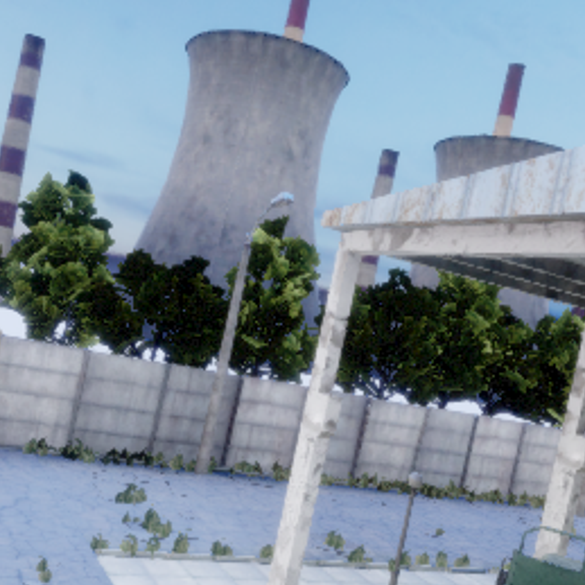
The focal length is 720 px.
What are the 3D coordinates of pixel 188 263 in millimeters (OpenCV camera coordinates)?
(-4578, -1134, 30947)

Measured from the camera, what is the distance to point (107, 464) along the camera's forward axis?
24.1 meters

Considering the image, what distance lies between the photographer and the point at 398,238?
12598mm

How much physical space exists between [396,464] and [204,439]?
31.6ft

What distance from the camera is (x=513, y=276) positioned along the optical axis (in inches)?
570

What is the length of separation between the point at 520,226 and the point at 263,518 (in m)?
14.7

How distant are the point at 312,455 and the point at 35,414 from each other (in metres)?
14.0

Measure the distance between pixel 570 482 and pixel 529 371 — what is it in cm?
2392

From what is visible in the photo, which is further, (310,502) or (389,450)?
(389,450)

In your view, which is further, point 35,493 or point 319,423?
point 35,493

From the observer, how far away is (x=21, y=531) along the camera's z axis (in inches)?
633

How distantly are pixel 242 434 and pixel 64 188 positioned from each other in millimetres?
17399

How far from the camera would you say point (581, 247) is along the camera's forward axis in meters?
9.33

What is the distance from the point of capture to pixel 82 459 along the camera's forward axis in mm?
24041

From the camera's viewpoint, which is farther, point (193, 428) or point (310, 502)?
point (193, 428)

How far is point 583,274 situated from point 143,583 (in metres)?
10.7

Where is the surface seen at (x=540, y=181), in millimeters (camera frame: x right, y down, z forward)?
(3090, -1346, 9596)

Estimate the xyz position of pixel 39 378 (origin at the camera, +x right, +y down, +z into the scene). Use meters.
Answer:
(-8.73, 3.02, 23.94)

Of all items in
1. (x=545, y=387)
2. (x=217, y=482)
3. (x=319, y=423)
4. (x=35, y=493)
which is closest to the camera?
(x=319, y=423)

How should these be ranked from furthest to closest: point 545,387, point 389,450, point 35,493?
point 545,387 → point 389,450 → point 35,493

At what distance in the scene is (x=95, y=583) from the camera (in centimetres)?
1417

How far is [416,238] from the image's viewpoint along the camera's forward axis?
12.2 meters

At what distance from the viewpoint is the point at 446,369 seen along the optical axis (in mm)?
33921
